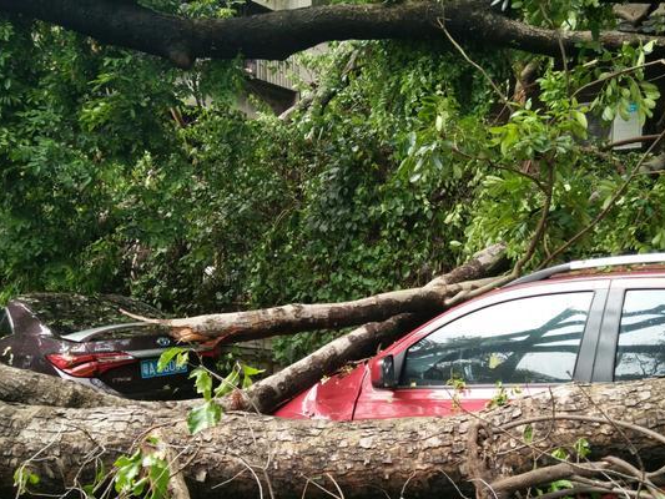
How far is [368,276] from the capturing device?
814 centimetres

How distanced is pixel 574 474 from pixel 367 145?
6.41 m

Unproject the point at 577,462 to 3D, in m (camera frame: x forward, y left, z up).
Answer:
(2.46, -0.86, -0.75)

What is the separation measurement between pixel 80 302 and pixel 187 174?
1.82m

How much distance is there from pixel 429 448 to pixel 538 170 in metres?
2.97

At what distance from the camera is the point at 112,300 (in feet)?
26.0

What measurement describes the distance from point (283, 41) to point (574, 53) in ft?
12.2

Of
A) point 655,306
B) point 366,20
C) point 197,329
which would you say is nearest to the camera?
point 655,306

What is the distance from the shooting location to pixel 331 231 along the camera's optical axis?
8526 mm

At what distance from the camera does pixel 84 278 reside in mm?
8761

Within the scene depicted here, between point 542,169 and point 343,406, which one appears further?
point 542,169

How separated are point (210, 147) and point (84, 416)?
255 inches

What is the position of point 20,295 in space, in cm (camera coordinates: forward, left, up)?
(767, 336, -49)

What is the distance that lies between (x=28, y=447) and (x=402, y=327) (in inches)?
131

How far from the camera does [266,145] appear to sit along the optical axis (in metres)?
9.34

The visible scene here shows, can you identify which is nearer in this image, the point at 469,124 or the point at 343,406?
the point at 343,406

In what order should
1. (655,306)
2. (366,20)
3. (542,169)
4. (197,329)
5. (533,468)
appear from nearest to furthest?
(533,468) → (655,306) → (197,329) → (542,169) → (366,20)

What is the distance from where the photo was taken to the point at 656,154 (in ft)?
27.1

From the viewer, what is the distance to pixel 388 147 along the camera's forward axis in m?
8.37

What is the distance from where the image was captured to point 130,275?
11.2 metres

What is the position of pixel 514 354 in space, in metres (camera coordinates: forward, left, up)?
(3.58, -0.93, -0.54)

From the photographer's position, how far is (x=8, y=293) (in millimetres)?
7724

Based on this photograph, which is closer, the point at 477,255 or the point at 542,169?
the point at 542,169
